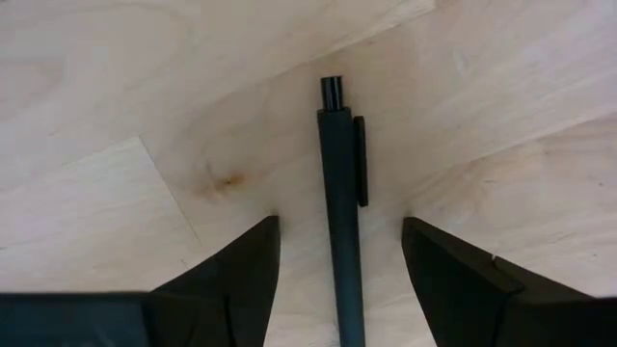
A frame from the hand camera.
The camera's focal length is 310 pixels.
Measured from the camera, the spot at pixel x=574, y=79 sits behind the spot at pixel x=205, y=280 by 1.1 inches.
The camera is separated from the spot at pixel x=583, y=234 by 4.2 inches.
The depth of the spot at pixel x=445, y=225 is 4.2 inches.
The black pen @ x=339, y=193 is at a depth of 3.8 inches.
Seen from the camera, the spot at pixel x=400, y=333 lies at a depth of 4.8 inches.
